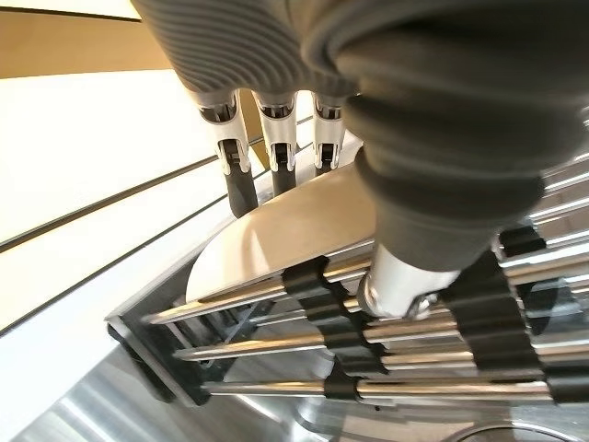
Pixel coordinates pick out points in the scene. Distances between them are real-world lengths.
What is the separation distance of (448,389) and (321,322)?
0.055 metres

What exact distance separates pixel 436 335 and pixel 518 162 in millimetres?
87

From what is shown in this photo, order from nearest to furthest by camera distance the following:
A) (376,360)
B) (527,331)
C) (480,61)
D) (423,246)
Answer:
(480,61), (423,246), (527,331), (376,360)

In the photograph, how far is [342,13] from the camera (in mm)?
46

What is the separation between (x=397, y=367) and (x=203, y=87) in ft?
0.426

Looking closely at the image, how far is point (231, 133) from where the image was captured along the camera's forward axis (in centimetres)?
13.3

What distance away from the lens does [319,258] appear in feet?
0.380

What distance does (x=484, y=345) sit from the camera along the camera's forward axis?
96mm

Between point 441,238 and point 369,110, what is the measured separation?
0.099 feet

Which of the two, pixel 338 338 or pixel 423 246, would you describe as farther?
pixel 338 338

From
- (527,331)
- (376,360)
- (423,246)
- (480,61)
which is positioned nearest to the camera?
(480,61)

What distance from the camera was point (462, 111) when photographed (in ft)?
0.150

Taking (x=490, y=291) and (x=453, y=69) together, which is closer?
(x=453, y=69)

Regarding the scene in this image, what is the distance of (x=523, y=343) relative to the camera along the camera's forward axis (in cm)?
9.2

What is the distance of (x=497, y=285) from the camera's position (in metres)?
0.086

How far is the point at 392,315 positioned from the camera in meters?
0.092

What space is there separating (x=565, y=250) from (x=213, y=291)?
0.455ft

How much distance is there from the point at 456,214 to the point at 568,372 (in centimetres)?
8.3

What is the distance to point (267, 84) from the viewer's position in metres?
0.082

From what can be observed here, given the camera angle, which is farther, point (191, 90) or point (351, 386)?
point (351, 386)

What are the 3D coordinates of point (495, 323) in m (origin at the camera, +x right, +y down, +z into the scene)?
(0.061, 0.027, 0.091)

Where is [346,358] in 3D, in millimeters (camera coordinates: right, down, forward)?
(20, 54, 129)

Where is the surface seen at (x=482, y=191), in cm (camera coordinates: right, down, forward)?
(3.3, -0.8, 5.2)
